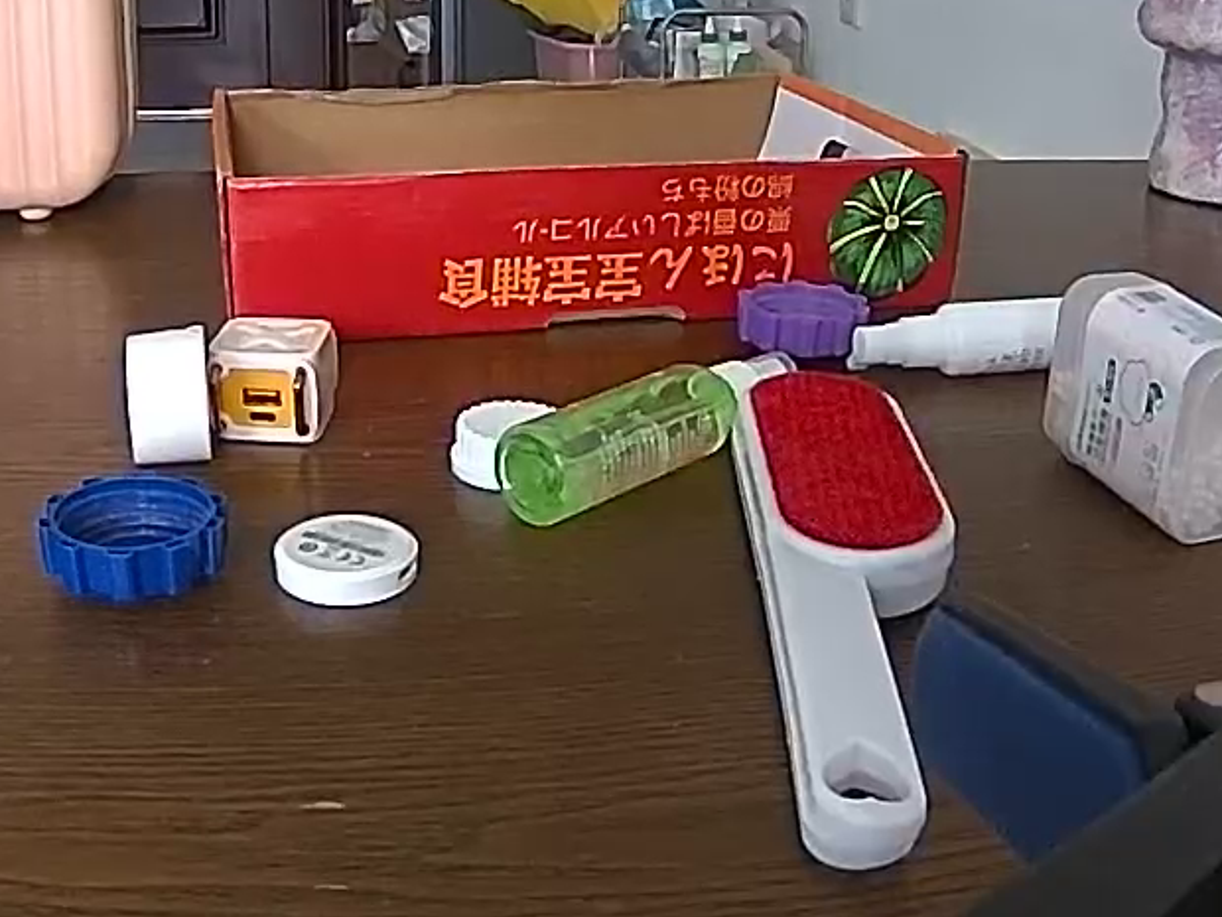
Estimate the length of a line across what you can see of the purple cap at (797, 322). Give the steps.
Actual size ≈ 5.0 cm
Edge pixels: (735, 319), (859, 326)
Apparent size = sqrt((859 - 735)^2 + (326 - 319)^2) = 124 px
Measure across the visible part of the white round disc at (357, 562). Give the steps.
Actual size ≈ 4.1 cm
Edge pixels: (272, 562), (418, 562)
Apparent size = 418 - 272 = 146 px
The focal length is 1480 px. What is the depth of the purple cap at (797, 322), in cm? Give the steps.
Distance = focal length * actual size / apparent size = 1480 * 5.0 / 124 = 59.7 cm
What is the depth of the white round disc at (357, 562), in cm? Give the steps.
Distance = focal length * actual size / apparent size = 1480 * 4.1 / 146 = 41.6 cm
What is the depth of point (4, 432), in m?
0.514
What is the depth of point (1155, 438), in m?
0.417
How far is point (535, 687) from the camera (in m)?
0.356
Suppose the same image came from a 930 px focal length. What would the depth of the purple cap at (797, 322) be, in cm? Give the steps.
Distance = focal length * actual size / apparent size = 930 * 5.0 / 124 = 37.5 cm
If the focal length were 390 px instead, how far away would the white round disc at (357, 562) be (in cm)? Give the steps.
Distance = focal length * actual size / apparent size = 390 * 4.1 / 146 = 11.0 cm
